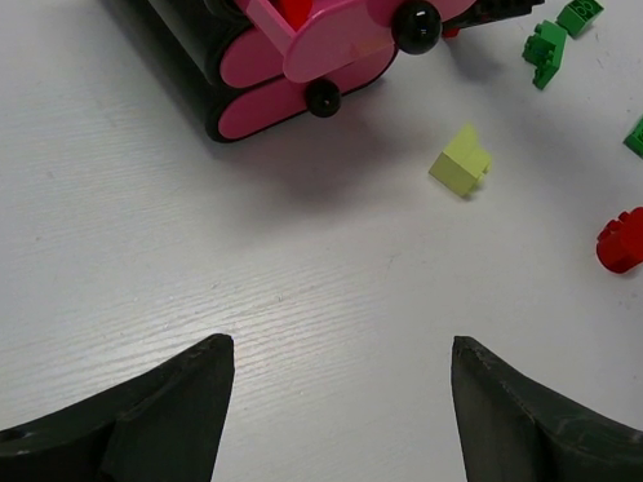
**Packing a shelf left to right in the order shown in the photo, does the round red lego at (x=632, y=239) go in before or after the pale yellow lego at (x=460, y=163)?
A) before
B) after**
B

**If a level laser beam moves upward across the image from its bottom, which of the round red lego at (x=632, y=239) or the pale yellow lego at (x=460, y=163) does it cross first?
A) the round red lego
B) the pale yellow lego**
A

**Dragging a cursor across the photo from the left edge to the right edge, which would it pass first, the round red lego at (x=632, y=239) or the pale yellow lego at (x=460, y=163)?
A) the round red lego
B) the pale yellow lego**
B

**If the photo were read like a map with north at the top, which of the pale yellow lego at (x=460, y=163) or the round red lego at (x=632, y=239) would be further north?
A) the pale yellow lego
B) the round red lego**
A

